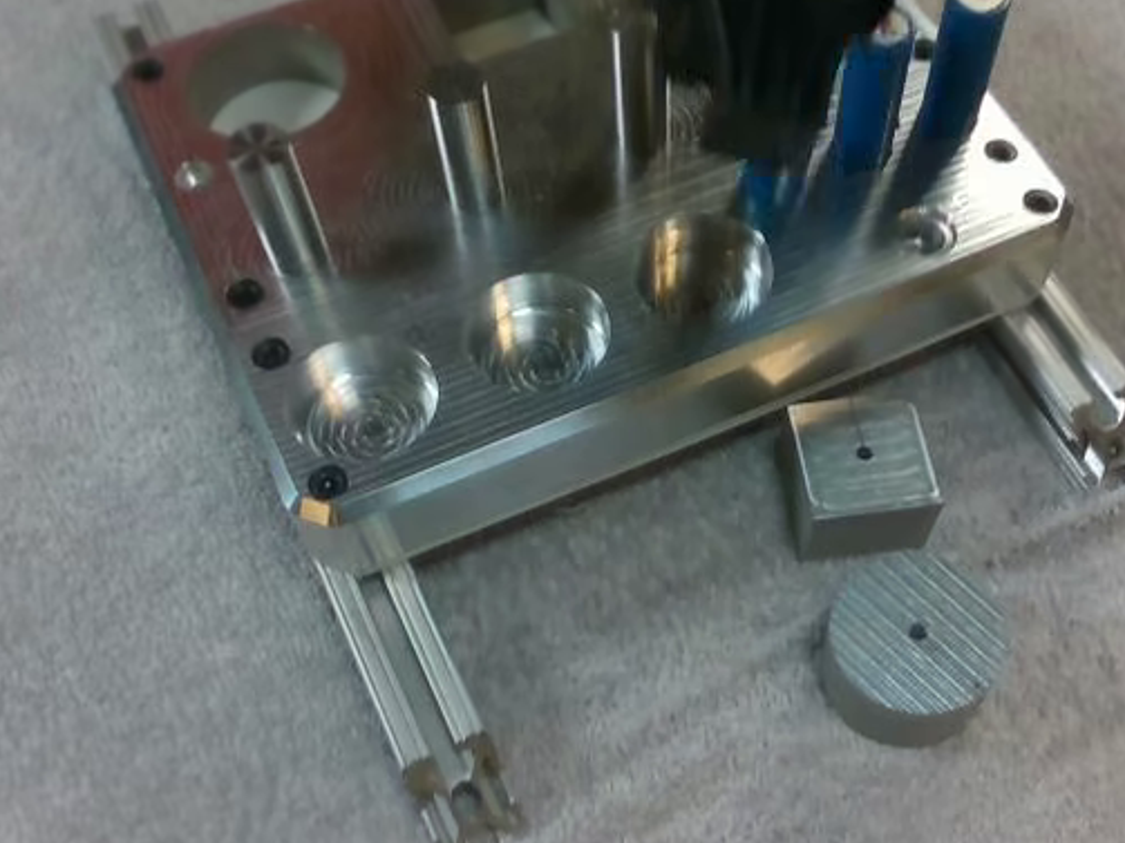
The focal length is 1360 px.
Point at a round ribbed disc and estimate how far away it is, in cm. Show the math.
Location: (915, 647)
Edges: (856, 730), (960, 574)
Apparent size = sqrt((960 - 856)^2 + (730 - 574)^2) = 187 px
Physical size: about 5.3 cm
Distance = focal length * physical size / apparent size = 1360 * 5.3 / 187 = 38.5 cm
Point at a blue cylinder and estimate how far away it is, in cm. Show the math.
Location: (969, 32)
Edges: (932, 59), (991, 75)
Apparent size = sqrt((991 - 932)^2 + (75 - 59)^2) = 61 px
Physical size: about 1.8 cm
Distance = focal length * physical size / apparent size = 1360 * 1.8 / 61 = 40.1 cm
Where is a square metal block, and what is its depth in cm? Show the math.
Location: (866, 495)
Edges: (788, 485), (930, 467)
Apparent size = sqrt((930 - 788)^2 + (485 - 467)^2) = 143 px
Physical size: about 4.2 cm
Distance = focal length * physical size / apparent size = 1360 * 4.2 / 143 = 39.9 cm
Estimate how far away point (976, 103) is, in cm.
41.1
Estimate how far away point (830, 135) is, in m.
0.418
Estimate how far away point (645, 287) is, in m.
0.394
